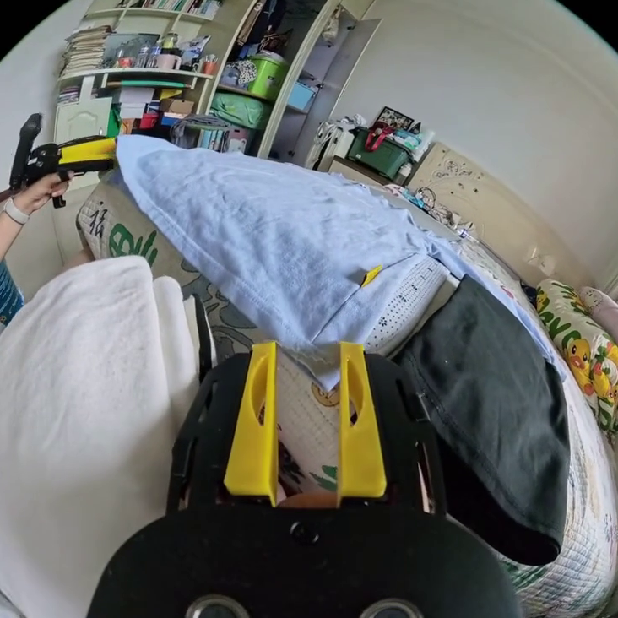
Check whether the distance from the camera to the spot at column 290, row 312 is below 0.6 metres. Yep.
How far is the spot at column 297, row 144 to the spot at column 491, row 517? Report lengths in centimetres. Approximately 439.6 centimetres.
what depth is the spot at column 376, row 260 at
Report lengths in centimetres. Depth: 38.9 centimetres.
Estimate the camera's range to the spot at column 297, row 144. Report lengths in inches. Close to 135.0 inches.
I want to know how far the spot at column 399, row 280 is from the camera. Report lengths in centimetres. 35.5 centimetres, roughly.
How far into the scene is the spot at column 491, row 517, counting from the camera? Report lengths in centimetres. It's roughly 17.3 centimetres from the lens.
